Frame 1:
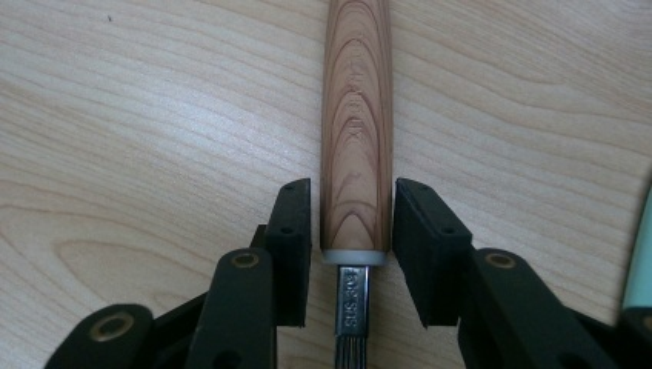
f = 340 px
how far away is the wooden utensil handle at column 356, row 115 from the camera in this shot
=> about 9.0 centimetres
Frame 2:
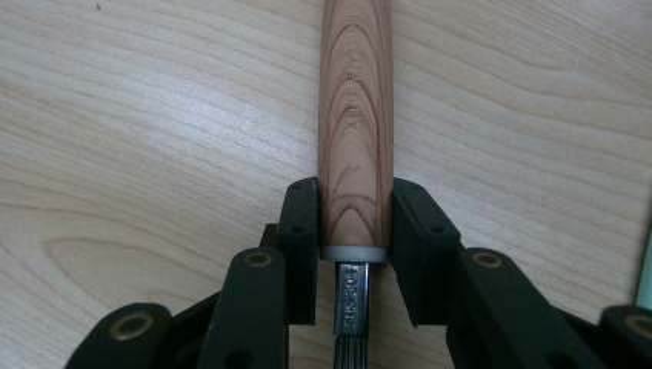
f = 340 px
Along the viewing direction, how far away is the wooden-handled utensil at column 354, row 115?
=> about 8.6 centimetres
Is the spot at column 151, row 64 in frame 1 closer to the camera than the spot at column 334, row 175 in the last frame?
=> no
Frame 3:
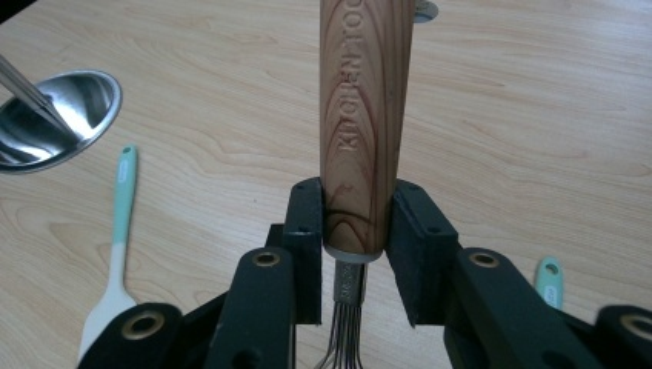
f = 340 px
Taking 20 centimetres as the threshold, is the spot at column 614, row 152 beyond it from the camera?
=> yes
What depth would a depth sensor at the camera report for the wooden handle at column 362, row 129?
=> about 8.6 centimetres
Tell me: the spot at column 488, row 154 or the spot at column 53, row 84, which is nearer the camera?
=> the spot at column 488, row 154
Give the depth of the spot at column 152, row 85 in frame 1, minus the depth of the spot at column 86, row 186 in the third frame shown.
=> -17.4 centimetres
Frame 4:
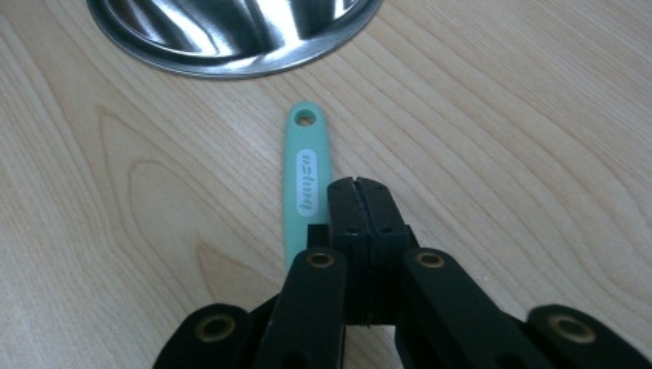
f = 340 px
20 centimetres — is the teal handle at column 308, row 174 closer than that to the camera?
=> yes
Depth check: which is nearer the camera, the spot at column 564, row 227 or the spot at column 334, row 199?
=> the spot at column 334, row 199
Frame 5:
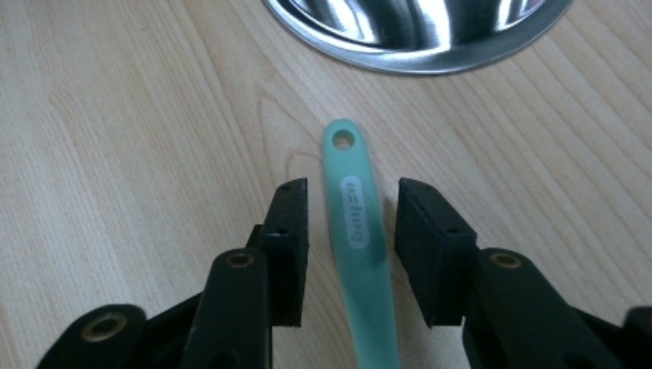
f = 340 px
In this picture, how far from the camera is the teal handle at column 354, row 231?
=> about 11.2 centimetres
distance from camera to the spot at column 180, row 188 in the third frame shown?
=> about 28.7 centimetres
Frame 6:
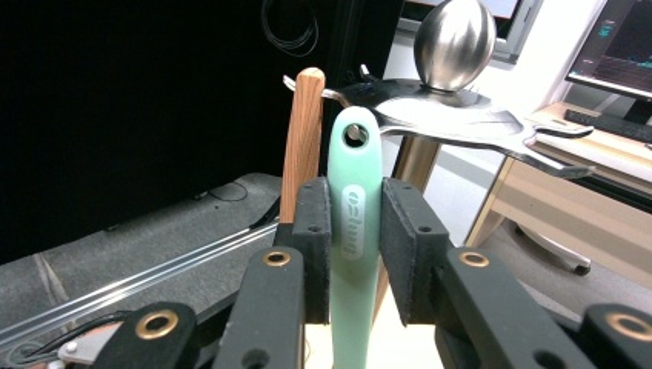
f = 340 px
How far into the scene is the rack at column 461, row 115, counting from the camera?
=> about 13.2 centimetres
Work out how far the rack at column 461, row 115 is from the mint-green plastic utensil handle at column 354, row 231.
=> about 6.5 centimetres
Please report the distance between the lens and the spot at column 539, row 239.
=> about 170.9 centimetres
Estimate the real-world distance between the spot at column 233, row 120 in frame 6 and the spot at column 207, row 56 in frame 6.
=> about 31.6 centimetres
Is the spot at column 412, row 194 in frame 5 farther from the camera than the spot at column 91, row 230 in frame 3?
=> no
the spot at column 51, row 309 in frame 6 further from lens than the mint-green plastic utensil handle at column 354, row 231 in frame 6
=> yes
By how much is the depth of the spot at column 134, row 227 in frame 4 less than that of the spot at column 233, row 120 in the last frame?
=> 137.8 centimetres
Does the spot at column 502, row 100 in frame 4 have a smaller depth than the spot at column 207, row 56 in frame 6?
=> yes
